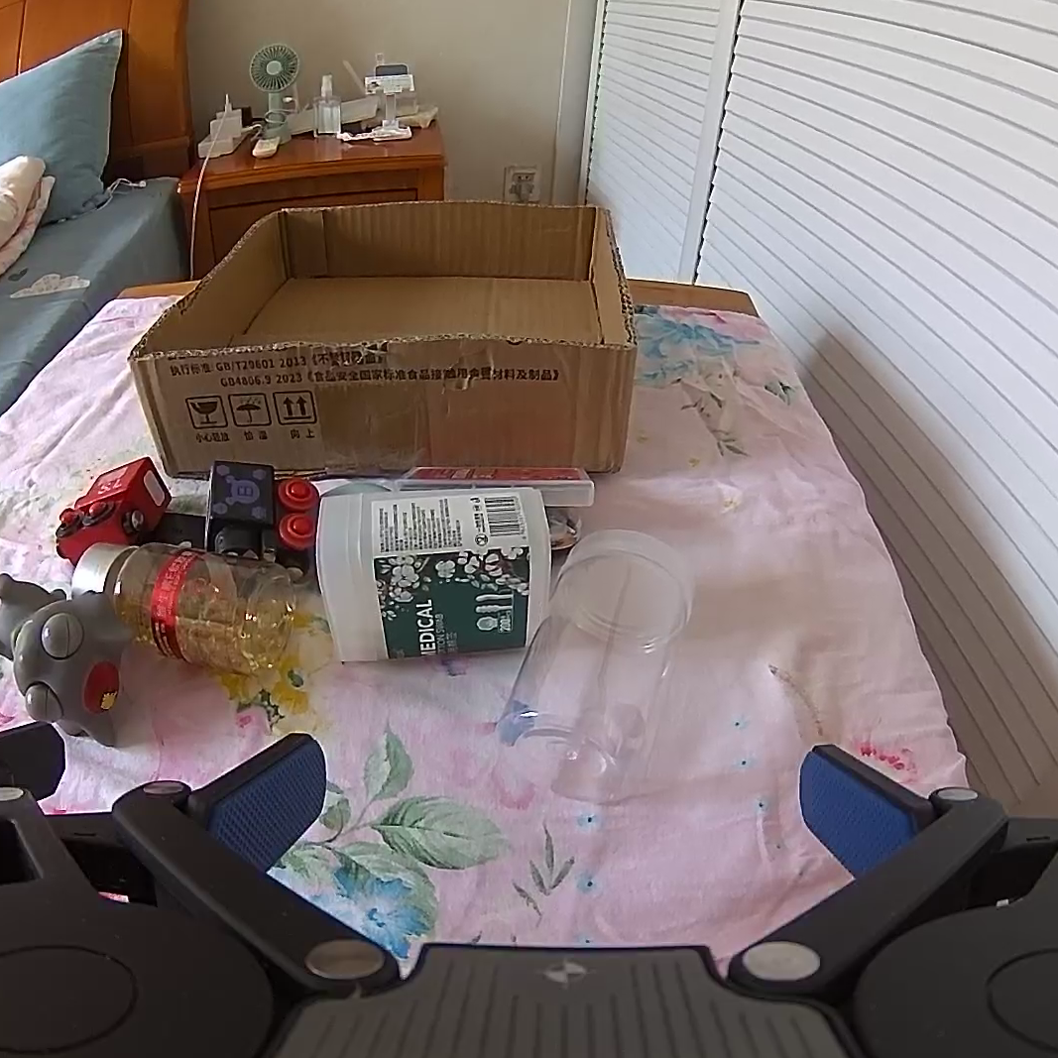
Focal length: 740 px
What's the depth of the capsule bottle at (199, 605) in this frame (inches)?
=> The capsule bottle at (199, 605) sits about 10.0in away.
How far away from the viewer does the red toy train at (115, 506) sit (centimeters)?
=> Depth: 30.3cm.
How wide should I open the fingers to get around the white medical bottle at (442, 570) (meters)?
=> Approximately 0.084m.
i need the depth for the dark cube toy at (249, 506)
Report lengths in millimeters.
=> The depth is 299mm.
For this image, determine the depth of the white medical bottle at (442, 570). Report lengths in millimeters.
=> 255mm.
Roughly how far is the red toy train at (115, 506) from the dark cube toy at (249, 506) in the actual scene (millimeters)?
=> Roughly 77mm in a straight line.
